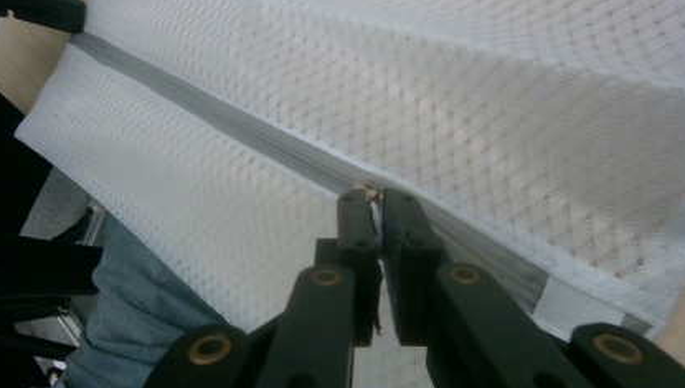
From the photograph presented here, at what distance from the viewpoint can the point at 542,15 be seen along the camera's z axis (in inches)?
5.62

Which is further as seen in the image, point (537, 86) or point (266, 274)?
point (266, 274)

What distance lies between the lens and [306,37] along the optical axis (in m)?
0.190

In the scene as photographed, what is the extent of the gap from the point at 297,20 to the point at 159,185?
0.414ft

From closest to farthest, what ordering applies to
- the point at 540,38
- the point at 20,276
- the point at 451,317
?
the point at 451,317, the point at 540,38, the point at 20,276

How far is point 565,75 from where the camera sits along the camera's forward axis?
0.134 m

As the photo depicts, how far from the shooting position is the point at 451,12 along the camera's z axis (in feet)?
0.520

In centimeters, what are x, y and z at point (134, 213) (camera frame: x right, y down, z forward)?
(-13.1, 1.2, 22.4)

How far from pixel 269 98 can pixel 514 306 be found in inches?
6.47

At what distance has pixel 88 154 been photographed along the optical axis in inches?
9.66

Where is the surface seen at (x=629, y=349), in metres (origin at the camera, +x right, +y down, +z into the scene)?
(0.043, 0.023, 0.054)

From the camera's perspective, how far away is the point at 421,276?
76 mm

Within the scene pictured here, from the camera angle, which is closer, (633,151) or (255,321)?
(633,151)

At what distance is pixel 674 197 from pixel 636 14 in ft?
0.235

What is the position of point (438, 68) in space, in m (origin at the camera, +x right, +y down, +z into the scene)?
(0.042, -0.054, 0.155)

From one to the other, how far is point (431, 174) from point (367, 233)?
0.071 m

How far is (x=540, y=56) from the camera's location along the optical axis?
0.139 meters

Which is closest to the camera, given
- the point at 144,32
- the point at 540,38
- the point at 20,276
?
the point at 540,38

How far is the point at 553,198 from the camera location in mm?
133

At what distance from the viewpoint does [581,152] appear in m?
0.130

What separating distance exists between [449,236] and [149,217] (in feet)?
0.585

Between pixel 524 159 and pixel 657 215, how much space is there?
0.045m

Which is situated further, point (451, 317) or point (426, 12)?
point (426, 12)
